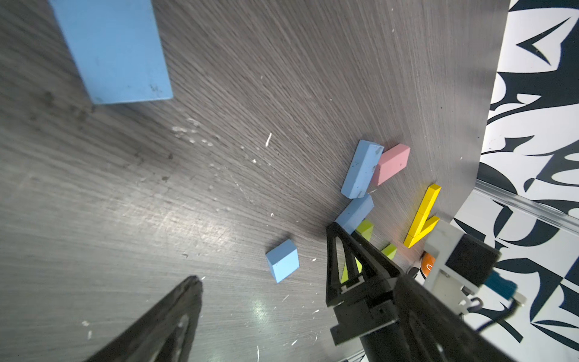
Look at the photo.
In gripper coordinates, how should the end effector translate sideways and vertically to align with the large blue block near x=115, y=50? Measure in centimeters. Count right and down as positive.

(-6.8, -9.3)

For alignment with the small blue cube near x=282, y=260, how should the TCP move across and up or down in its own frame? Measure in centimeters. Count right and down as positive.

(-1.2, 7.0)

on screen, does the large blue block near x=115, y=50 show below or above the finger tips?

above

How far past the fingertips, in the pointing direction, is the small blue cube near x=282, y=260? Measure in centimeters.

7.7

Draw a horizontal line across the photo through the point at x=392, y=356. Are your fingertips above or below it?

above

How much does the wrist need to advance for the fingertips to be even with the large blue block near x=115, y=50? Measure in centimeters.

2.6

